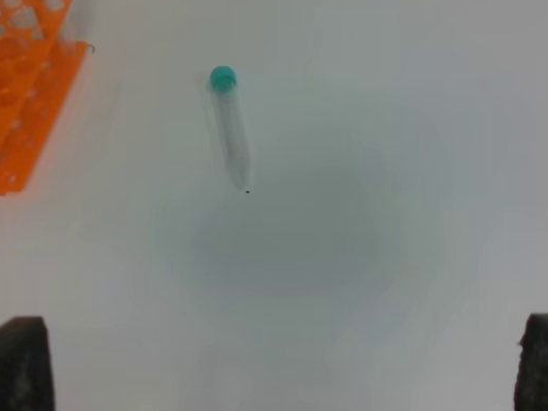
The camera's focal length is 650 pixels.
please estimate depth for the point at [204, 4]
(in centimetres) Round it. 61 cm
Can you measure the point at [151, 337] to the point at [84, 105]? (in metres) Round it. 0.22 m
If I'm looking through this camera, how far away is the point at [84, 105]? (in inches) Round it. 21 in
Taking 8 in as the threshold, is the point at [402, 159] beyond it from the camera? Yep
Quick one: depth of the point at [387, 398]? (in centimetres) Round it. 37 cm
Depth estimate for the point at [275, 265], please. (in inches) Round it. 17 in
